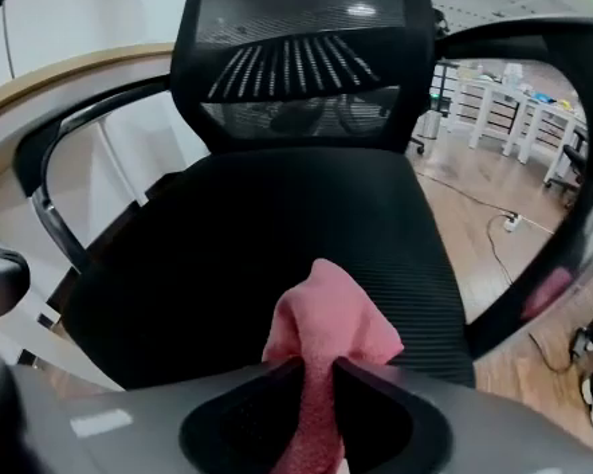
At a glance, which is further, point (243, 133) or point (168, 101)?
point (168, 101)

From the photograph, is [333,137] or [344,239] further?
[333,137]

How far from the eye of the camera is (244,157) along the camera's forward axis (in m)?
0.423

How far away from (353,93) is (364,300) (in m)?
0.342

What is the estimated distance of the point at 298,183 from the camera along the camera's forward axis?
1.017ft

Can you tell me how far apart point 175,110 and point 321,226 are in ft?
5.345

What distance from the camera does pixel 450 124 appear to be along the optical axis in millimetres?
2227

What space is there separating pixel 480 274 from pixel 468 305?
18.0 centimetres

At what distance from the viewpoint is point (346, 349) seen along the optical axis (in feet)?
0.323

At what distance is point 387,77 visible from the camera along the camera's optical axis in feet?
0.847

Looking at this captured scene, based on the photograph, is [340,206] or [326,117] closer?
[340,206]

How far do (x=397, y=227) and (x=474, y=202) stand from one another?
1.233 metres

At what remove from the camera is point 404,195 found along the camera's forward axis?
25.4cm

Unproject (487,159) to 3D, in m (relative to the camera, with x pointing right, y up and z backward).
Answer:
(1.879, 0.851, -1.472)

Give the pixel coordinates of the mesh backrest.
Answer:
[301, 27]

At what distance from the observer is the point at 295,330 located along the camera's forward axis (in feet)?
0.389

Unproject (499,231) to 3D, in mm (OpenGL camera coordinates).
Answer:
(1041, 56, -749)

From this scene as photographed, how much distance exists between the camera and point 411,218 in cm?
21.9
